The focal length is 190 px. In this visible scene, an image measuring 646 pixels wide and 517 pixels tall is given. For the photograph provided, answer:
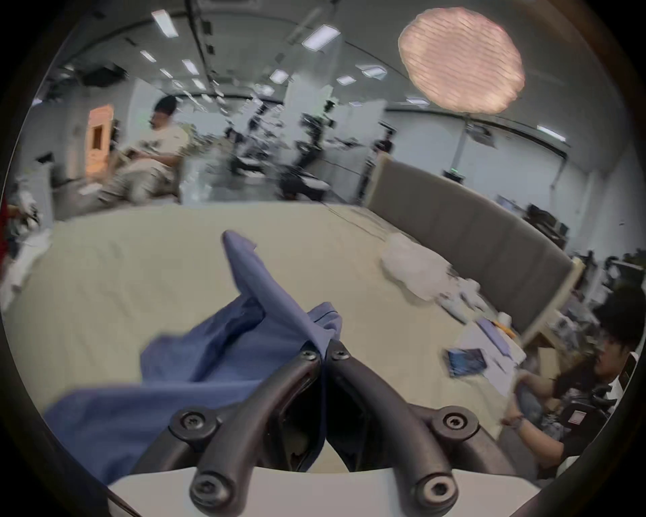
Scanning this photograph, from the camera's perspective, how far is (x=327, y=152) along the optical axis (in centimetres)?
347.6

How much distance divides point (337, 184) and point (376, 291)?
3156 millimetres

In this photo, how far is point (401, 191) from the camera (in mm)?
922

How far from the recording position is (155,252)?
0.40 metres

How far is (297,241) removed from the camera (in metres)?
0.62

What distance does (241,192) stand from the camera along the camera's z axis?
2721mm

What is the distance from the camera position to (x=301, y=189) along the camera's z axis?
2.43 metres

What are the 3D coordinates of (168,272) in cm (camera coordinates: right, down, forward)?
(-36.7, 3.2, 35.4)

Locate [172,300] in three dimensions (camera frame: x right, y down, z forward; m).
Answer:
(-0.303, 0.082, 0.299)

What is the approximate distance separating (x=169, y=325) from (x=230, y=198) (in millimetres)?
2628

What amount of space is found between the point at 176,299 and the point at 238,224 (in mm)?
387

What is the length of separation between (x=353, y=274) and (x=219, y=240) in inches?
16.18

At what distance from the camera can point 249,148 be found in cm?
331.0

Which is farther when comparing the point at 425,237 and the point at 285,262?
the point at 425,237

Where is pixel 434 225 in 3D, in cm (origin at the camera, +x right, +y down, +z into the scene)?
(51.6, -15.7, 78.6)

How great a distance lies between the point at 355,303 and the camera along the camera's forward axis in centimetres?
42.9

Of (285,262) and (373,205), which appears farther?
(373,205)

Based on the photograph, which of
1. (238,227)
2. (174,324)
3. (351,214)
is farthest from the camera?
(351,214)

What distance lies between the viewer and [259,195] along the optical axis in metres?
2.65

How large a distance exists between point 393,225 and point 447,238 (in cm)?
32.8

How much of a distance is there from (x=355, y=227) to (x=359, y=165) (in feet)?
7.41

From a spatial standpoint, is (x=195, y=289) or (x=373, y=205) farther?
(x=373, y=205)

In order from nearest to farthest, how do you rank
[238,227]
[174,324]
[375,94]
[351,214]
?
[174,324] → [238,227] → [351,214] → [375,94]
